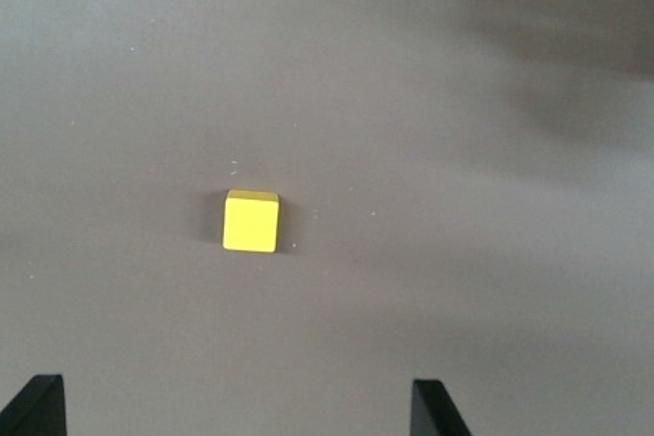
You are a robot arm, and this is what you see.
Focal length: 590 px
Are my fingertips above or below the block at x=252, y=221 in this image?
Below

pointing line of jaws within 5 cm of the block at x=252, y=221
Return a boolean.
True

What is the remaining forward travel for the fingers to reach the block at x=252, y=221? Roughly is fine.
40 cm

